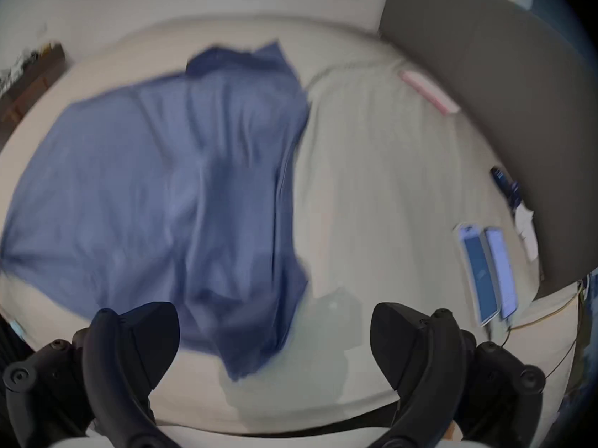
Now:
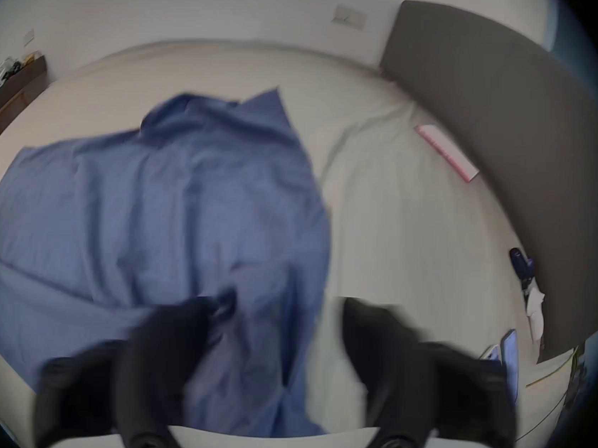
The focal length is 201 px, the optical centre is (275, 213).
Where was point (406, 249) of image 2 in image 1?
[368, 126]
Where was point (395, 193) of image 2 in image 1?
[363, 99]
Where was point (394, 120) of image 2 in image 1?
[379, 66]
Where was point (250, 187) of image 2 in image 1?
[258, 90]
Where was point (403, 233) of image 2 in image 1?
[366, 118]
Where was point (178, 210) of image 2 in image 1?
[213, 100]
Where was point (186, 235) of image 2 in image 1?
[218, 109]
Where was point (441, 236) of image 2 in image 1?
[404, 128]
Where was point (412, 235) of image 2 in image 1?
[374, 120]
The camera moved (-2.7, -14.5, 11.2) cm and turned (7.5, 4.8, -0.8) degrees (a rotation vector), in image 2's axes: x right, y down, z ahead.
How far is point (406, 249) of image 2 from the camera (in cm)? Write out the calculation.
In image 1: (368, 126)
Lens distortion: too large to triangulate
Depth ≈ 20.4 cm
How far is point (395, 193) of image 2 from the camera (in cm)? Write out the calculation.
In image 1: (363, 99)
Lens distortion: too large to triangulate
Depth ≈ 25.4 cm
